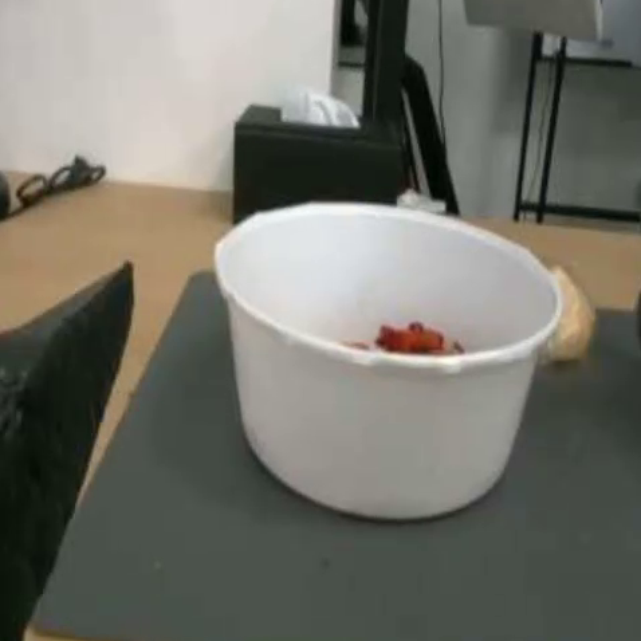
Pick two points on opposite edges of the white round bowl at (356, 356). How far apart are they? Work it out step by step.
True size: about 17.9 cm
Edge pixels: (231, 332), (528, 391)
Apparent size = sqrt((528 - 231)^2 + (391 - 332)^2) = 303 px
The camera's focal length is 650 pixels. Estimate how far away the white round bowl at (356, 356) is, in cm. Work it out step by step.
Depth = focal length * true size / apparent size = 650 * 17.9 / 303 = 38.4 cm
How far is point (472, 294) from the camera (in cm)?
50.5
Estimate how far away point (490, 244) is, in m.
0.50
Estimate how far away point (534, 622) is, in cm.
33.4
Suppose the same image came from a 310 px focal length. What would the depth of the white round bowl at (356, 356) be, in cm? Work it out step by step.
Depth = focal length * true size / apparent size = 310 * 17.9 / 303 = 18.3 cm
